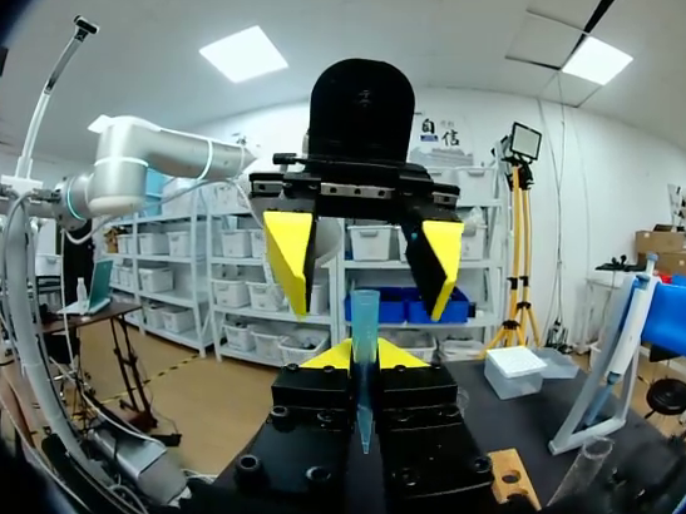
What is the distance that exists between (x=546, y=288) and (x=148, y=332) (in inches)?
174.56

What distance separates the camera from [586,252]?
1.810 m

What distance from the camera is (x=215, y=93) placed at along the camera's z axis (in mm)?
2170

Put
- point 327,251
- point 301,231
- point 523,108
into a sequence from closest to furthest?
point 301,231 < point 327,251 < point 523,108

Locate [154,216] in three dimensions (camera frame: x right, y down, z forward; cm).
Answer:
(-216.7, -42.9, 244.3)

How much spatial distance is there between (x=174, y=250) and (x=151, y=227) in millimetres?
1228

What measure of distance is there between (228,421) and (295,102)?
9.584 ft

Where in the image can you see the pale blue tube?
[364, 322]

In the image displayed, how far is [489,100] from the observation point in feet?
6.516

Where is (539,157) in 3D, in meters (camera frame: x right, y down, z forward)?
(1.875, -0.950, 1.888)

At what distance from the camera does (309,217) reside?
0.125m

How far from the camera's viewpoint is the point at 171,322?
236.4 cm

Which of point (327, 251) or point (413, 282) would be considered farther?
point (413, 282)

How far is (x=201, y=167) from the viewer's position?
50.5 centimetres

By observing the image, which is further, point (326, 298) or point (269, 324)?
point (269, 324)

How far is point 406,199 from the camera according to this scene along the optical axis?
0.145 metres

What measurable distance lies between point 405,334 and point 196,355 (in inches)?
78.74

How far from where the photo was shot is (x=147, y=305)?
2533 millimetres
